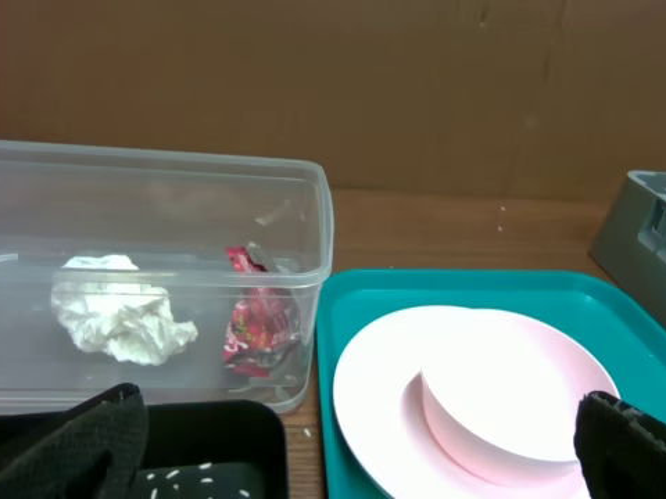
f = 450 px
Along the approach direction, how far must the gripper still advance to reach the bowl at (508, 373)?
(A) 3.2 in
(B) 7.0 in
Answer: B
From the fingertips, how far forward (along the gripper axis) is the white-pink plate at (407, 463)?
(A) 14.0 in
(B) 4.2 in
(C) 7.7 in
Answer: B
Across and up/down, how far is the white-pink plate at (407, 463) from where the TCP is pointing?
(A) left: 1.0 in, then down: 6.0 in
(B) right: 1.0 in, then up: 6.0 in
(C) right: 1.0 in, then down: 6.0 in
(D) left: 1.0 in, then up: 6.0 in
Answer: C
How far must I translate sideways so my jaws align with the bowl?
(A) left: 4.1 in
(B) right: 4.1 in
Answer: B
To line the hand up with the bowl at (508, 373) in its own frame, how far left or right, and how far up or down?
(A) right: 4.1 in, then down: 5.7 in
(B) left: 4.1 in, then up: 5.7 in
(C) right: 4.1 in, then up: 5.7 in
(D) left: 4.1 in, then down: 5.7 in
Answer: A
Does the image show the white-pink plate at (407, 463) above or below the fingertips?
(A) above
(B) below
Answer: B
